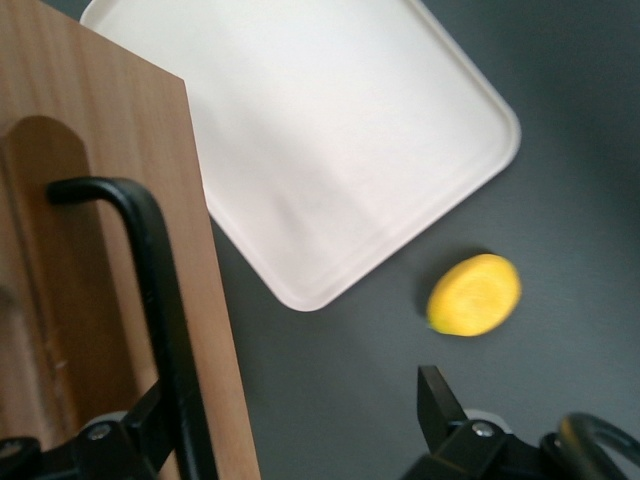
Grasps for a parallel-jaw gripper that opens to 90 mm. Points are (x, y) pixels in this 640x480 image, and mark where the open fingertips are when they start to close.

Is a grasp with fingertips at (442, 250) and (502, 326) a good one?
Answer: Yes

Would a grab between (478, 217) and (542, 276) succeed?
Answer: No

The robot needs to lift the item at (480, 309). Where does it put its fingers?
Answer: [[420, 304], [520, 281]]

